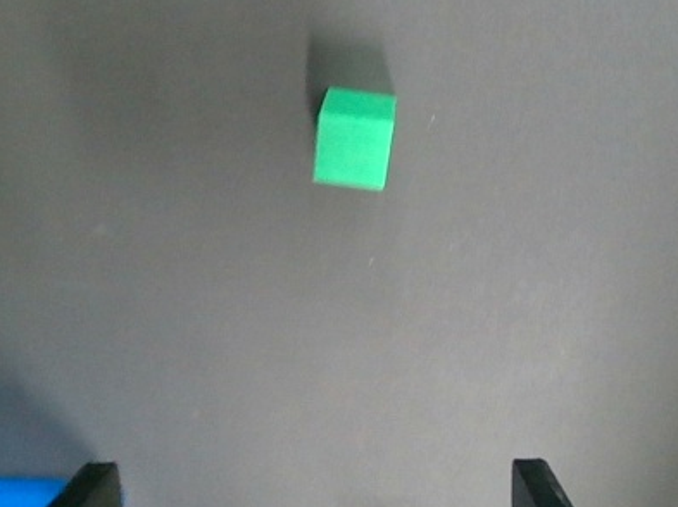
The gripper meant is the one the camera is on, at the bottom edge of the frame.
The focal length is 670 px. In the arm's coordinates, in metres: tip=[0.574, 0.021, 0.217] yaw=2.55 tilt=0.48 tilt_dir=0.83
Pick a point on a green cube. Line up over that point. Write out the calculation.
Green cube: at (357, 119)
Where the gripper would land: (366, 172)
Error right in the picture ≈ -0.004 m
Error up in the picture ≈ 0.027 m
Picture right, in the arm's axes = (cos(yaw), sin(yaw)) = (cos(2.55), sin(2.55)) = (-0.830, 0.558)
Picture up, in the arm's axes = (-sin(yaw), cos(yaw)) = (-0.558, -0.830)
Move = error right · picture right + error up · picture up = -0.004 · (-0.830, 0.558) + 0.027 · (-0.558, -0.830) = (-0.012, -0.025) m
Goal = tip + move = (0.574, 0.021) + (-0.012, -0.025) = (0.562, -0.004) m
Length of the move = √((-0.012)² + (-0.025)²) = 0.028 m
Lined up before the move (within 0.02 m)? 0.028 ≥ 0.02, so no
